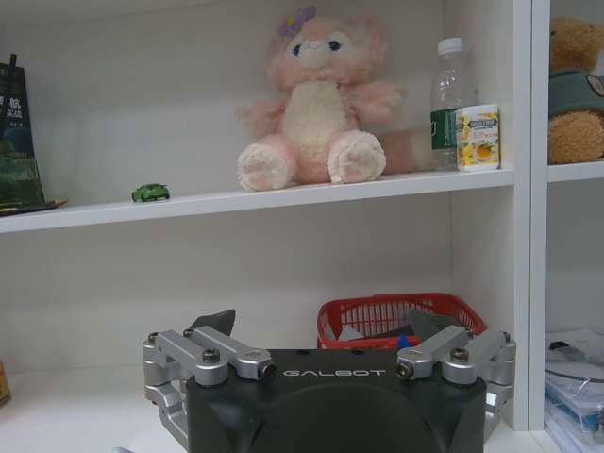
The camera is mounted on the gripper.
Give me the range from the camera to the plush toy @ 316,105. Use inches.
21.0 in.

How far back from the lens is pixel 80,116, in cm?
68.5 cm.

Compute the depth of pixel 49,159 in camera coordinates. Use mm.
704 mm.

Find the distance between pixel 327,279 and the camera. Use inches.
27.9 in.

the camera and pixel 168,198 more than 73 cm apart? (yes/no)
No.

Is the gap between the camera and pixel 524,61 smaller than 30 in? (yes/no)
Yes.

